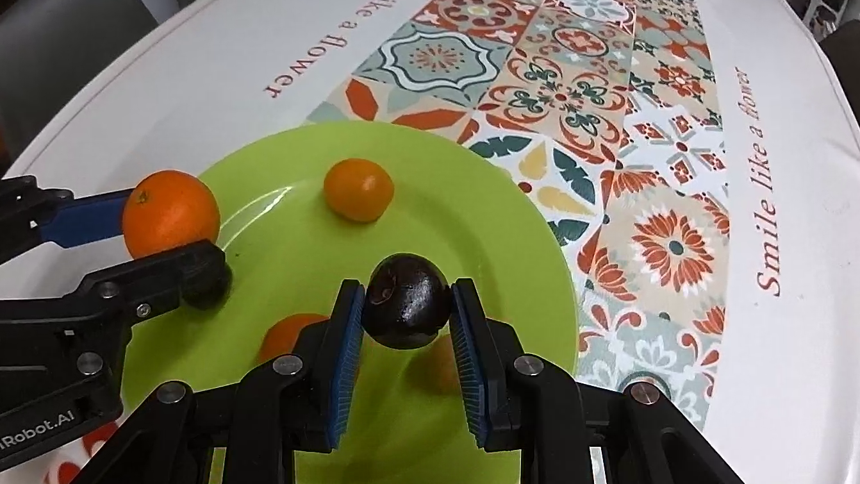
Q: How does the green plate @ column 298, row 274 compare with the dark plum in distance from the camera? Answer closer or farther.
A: farther
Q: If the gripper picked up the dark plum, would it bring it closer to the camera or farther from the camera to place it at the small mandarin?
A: farther
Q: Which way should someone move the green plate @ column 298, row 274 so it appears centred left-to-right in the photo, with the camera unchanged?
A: right
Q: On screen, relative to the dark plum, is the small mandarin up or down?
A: up
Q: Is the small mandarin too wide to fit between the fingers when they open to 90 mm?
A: no
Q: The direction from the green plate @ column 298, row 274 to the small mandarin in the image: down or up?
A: up
